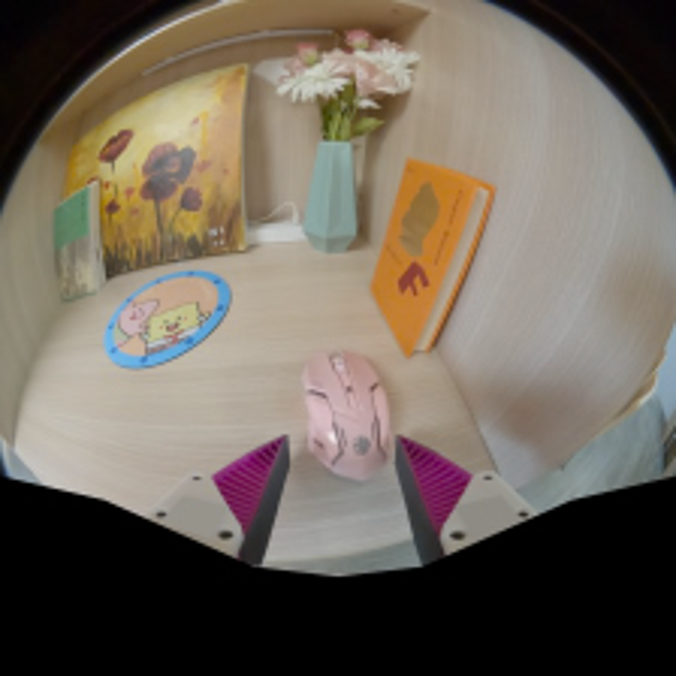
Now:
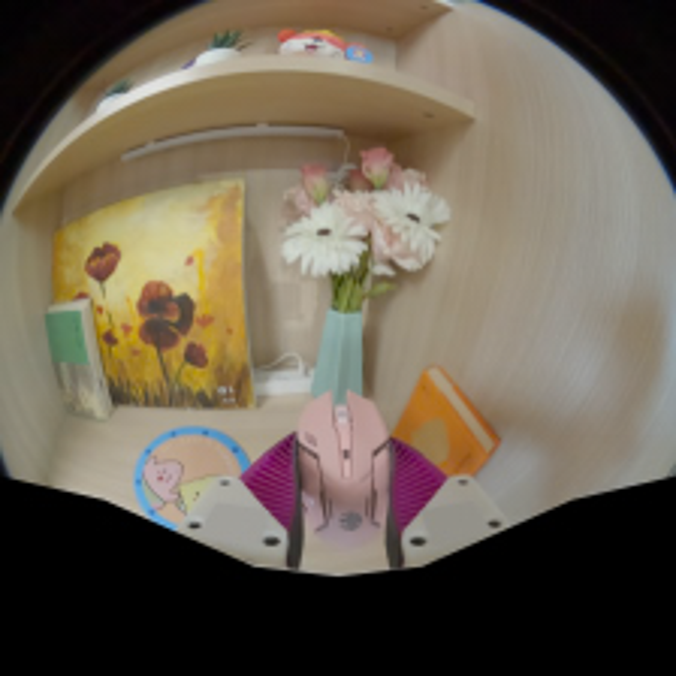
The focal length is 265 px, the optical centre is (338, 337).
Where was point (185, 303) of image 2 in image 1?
[187, 154]
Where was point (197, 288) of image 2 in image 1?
[199, 140]
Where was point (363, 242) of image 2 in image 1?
[347, 78]
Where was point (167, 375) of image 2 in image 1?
[161, 226]
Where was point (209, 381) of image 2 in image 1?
[201, 224]
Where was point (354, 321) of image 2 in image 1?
[343, 150]
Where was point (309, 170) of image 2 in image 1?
[302, 45]
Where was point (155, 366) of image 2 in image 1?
[151, 220]
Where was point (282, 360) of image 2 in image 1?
[277, 212]
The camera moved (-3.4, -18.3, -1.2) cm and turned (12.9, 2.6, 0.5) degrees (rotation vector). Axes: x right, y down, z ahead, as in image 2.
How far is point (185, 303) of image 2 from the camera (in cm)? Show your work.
Same point in image 1: (187, 154)
Lens distortion: too large to triangulate
Depth ~ 37.5 cm
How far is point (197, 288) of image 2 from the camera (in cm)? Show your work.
Same point in image 1: (199, 140)
Lens distortion: too large to triangulate
Depth ~ 37.2 cm
